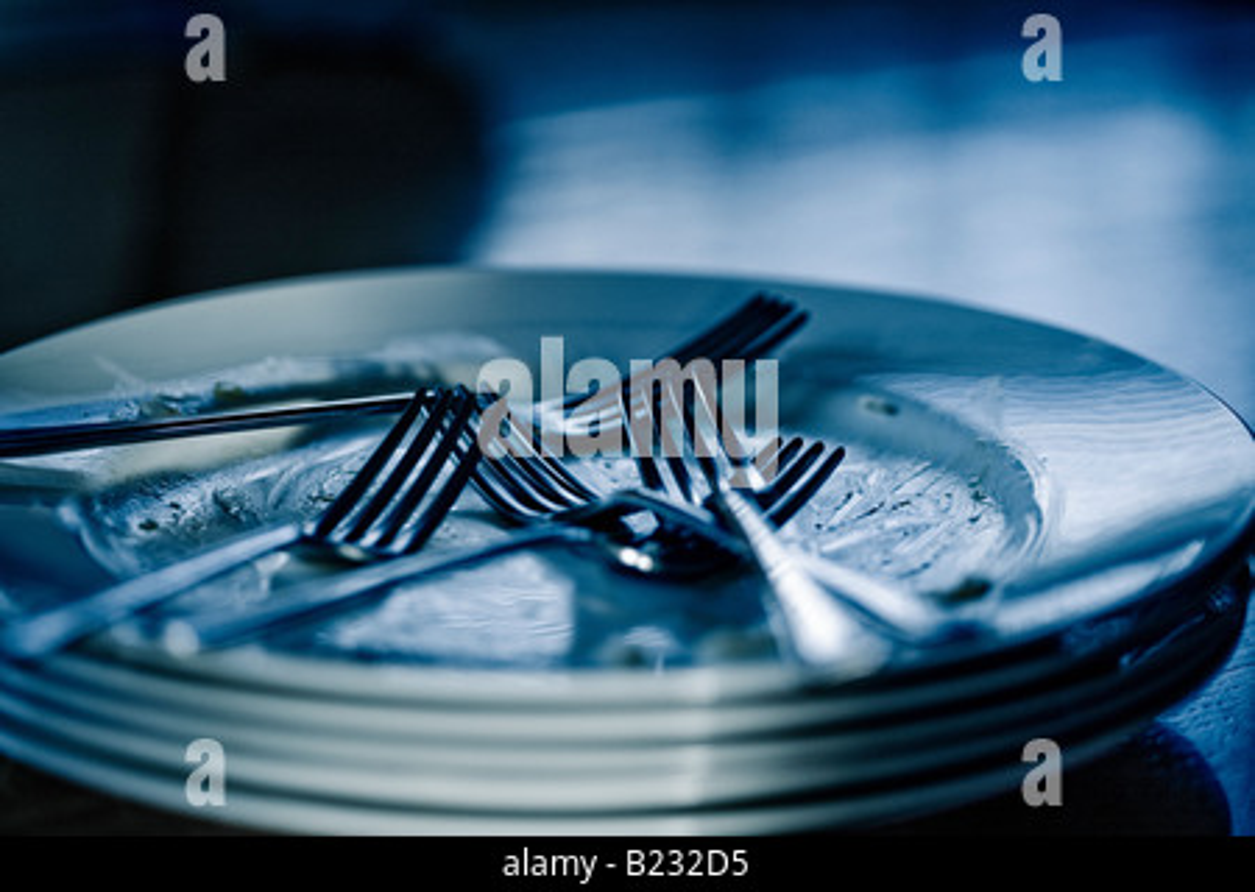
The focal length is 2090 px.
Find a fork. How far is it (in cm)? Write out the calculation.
Pixel: (545, 522)
Endpoints: (160, 634), (829, 466)
Span in the image = sqrt((829 - 160)**2 + (634 - 466)**2) = 690 px
Actual span ~ 14.8 cm
Distance = focal length * actual span / span in the image = 2090 * 14.8 / 690 = 44.8 cm
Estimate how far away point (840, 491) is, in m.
0.49
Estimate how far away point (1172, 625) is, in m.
0.38
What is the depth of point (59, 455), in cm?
48.1
